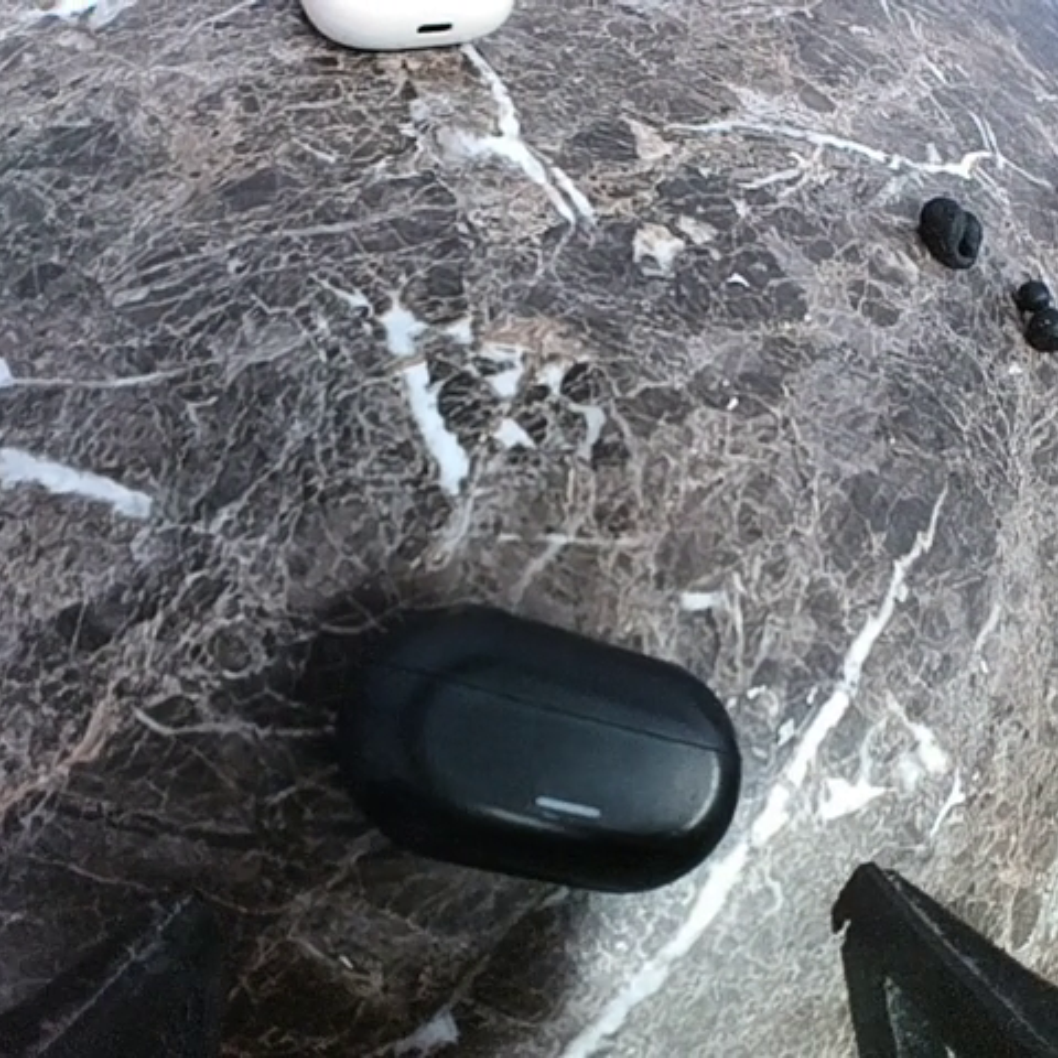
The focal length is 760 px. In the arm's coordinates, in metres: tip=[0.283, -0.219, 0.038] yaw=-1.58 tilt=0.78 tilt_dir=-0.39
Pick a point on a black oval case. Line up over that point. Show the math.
Black oval case: pixel (516, 748)
Going straight down, the gripper lands at: (480, 898)
Gap right in the image ≈ -0.001 m
Gap up in the image ≈ 0.026 m
Image right, in the arm's axes = (cos(yaw), sin(yaw)) = (cos(-1.58), sin(-1.58)) = (-0.009, -1.000)
Image up, in the arm's axes = (-sin(yaw), cos(yaw)) = (1.000, -0.009)
Move = gap right * image right + gap up * image up = -0.001 * (-0.009, -1.000) + 0.026 * (1.000, -0.009) = (0.026, 0.001) m
Target = tip + move = (0.283, -0.219) + (0.026, 0.001) = (0.309, -0.218) m
Distance to move = sqrt(0.026^2 + 0.001^2) = 0.026 m
Lined up before moving (within 0.02 m)? 0.026 >= 0.02, so no
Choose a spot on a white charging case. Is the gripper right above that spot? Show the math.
White charging case: pixel (408, 34)
Going straight down, the gripper lands at: (480, 898)
Gap right in the image ≈ -0.022 m
Gap up in the image ≈ 0.180 m
Image right, in the arm's axes = (cos(yaw), sin(yaw)) = (cos(-1.58), sin(-1.58)) = (-0.009, -1.000)
Image up, in the arm's axes = (-sin(yaw), cos(yaw)) = (1.000, -0.009)
Move = gap right * image right + gap up * image up = -0.022 * (-0.009, -1.000) + 0.180 * (1.000, -0.009) = (0.180, 0.020) m
Target = tip + move = (0.283, -0.219) + (0.180, 0.020) = (0.463, -0.199) m
Distance to move = sqrt(0.180^2 + 0.020^2) = 0.181 m
Lined up (within 0.02 m)? 0.181 >= 0.02, so no
